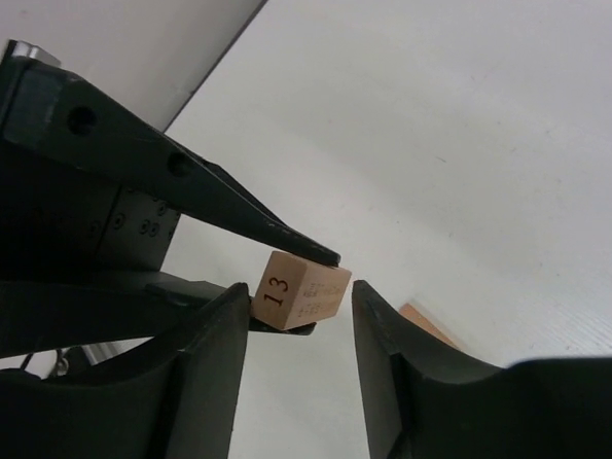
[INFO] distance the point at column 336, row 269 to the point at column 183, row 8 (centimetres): 63.0
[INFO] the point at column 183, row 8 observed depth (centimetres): 64.6
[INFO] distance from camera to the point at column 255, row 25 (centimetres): 62.2
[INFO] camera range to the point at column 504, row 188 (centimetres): 37.8
